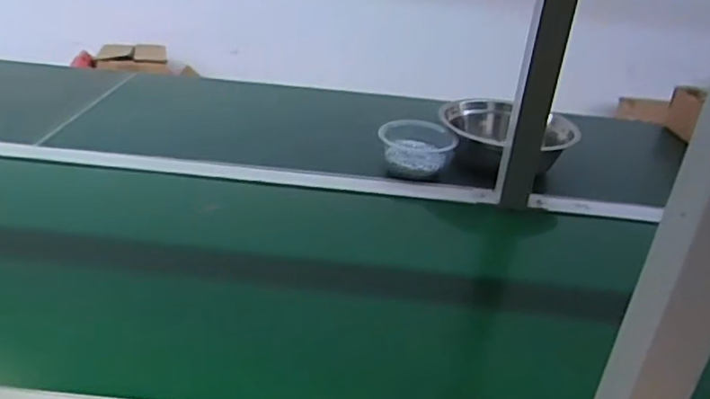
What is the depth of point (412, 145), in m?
0.872
